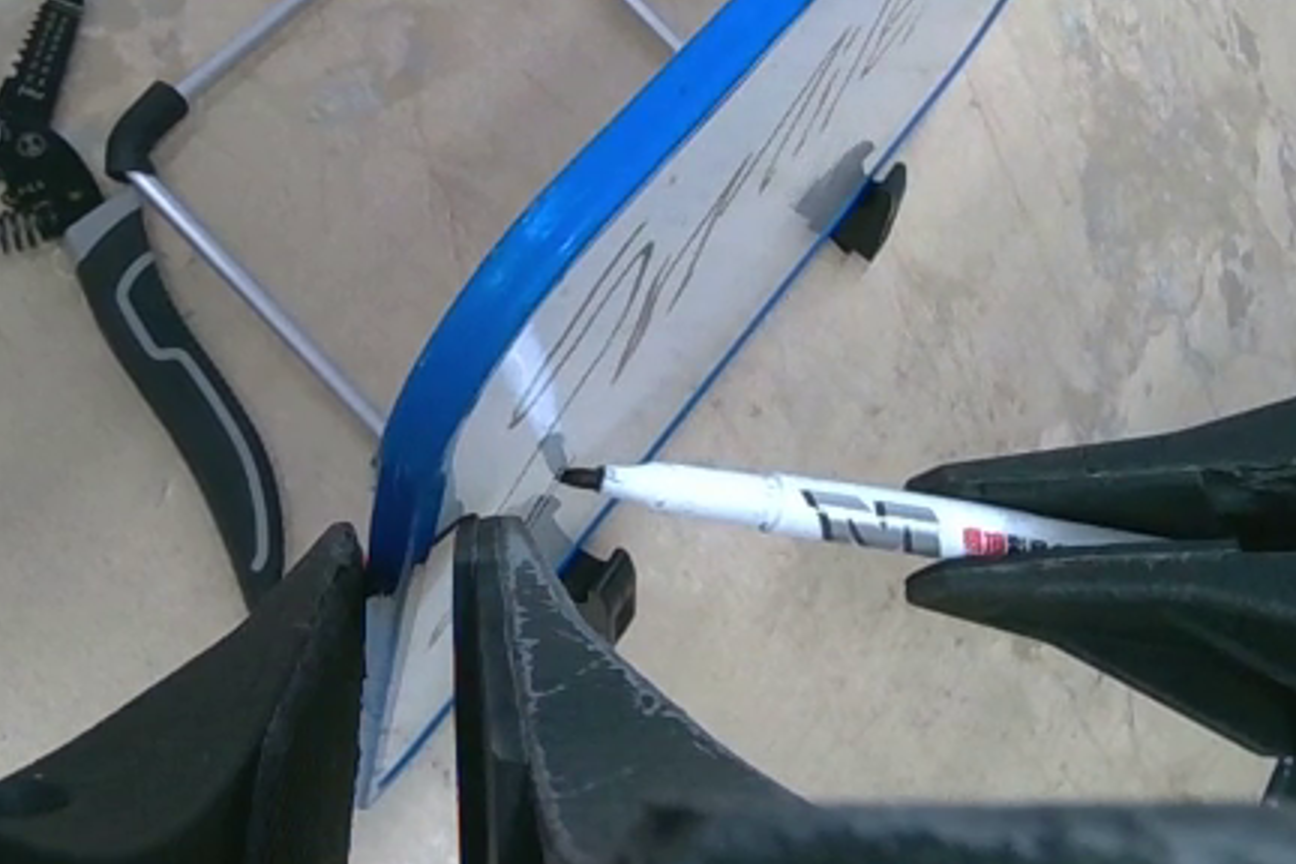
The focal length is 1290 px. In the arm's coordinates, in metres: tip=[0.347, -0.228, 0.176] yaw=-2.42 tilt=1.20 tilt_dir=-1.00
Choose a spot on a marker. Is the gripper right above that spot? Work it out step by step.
Marker: at (802, 508)
Spot straight below the gripper: (196, 647)
Offset right in the picture ≈ 0.072 m
Offset up in the picture ≈ 0.014 m
Picture right, in the arm's axes = (cos(yaw), sin(yaw)) = (cos(-2.42), sin(-2.42)) = (-0.751, -0.661)
Picture up, in the arm's axes = (-sin(yaw), cos(yaw)) = (0.661, -0.751)
Move = offset right × picture right + offset up × picture up = 0.072 × (-0.751, -0.661) + 0.014 × (0.661, -0.751) = (-0.045, -0.058) m
Goal = tip + move = (0.347, -0.228) + (-0.045, -0.058) = (0.302, -0.286) m
Length of the move = √((-0.045)² + (-0.058)²) = 0.073 m
Lined up (within 0.02 m)? 0.073 ≥ 0.02, so no
